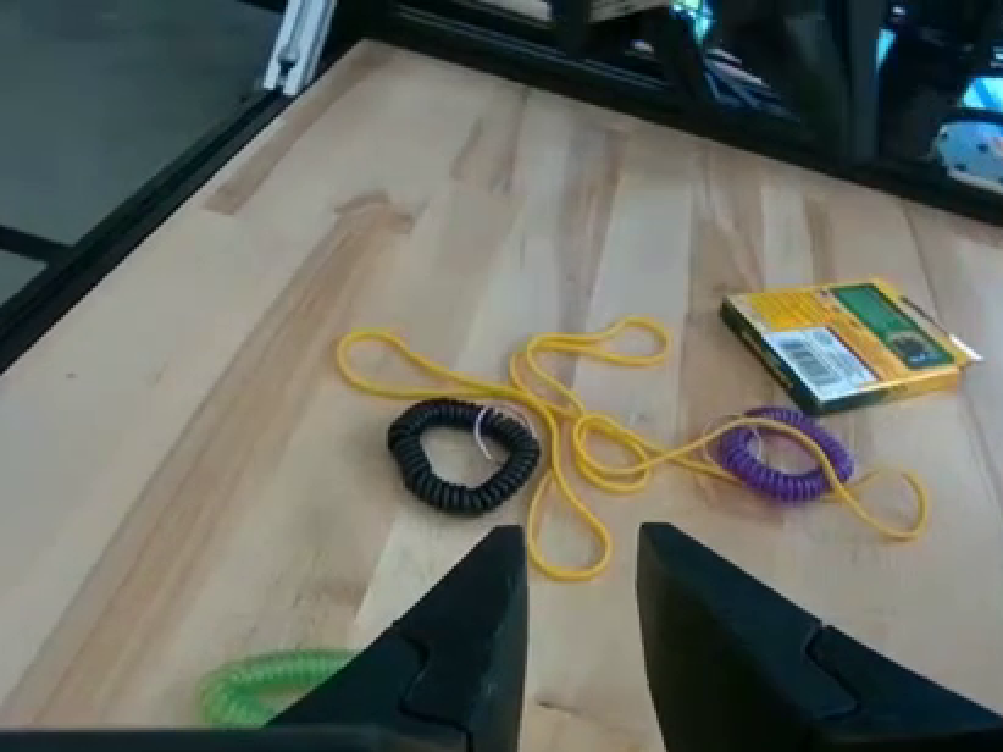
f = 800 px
[request] When the black coil near <438, 413> is spotted after the purple coil near <784, 487> during a straight side-to-side glance across the photo, toward which side, right or left, is the glance moving?
[reply] left
[request] The purple coil near <784, 487> is not as close as the black coil near <438, 413> to which side edge of the photo, left or right?
[reply] left
[request] Moving the green coil near <252, 687> and the purple coil near <784, 487> only sideways so that one eclipses the other as seen from the camera, which does the eclipsing, the purple coil near <784, 487> or the green coil near <252, 687>?
[reply] the green coil
